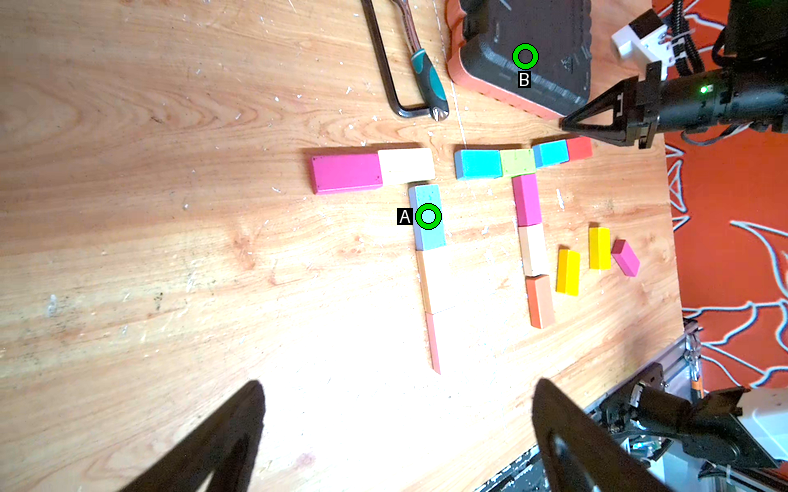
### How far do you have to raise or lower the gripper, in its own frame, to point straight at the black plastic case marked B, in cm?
up by 11.7

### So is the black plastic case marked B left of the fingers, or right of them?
right

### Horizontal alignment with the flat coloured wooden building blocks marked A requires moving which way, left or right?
right

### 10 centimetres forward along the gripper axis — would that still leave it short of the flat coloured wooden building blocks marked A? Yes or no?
yes

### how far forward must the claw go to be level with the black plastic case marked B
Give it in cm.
27.5

